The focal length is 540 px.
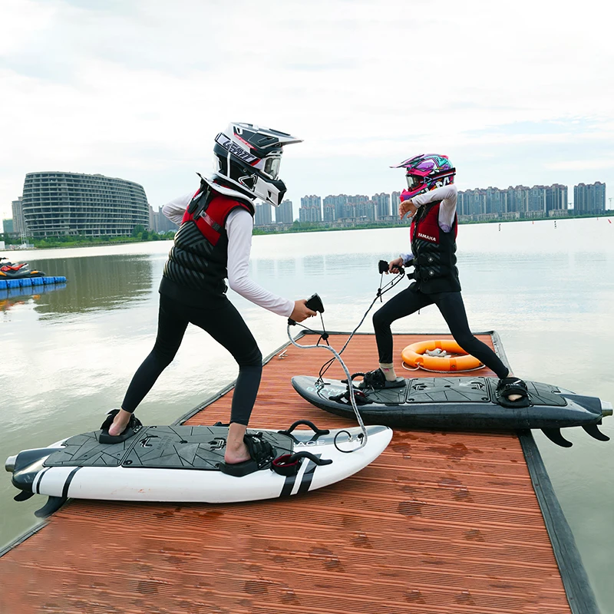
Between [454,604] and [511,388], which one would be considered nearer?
[454,604]

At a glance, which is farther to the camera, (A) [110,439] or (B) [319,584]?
(A) [110,439]

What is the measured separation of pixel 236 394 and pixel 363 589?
145 centimetres

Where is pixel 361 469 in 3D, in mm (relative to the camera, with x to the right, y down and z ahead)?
(399, 1179, 3893)

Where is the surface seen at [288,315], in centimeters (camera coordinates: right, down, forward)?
(-12, 6, 341)

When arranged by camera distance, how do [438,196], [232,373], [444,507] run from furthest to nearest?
[232,373] → [438,196] → [444,507]

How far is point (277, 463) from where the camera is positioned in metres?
3.61

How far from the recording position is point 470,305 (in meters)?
15.3

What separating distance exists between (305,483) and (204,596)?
103cm

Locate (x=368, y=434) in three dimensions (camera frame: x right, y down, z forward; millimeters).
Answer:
(461, 954, 4000)

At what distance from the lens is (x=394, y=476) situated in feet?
12.8

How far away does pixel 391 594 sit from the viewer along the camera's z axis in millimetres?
2641

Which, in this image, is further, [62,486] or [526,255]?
[526,255]

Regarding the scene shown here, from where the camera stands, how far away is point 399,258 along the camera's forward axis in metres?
5.23

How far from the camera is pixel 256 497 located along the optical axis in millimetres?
3518

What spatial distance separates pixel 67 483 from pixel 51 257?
203 feet

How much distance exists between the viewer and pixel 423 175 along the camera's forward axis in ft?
15.3

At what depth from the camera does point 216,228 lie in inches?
133

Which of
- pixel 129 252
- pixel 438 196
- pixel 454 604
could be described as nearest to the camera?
pixel 454 604

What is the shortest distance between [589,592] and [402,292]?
2.98m

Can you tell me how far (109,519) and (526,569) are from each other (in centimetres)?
252

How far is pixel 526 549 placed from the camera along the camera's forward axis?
9.73 feet

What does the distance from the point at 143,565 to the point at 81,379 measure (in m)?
6.14
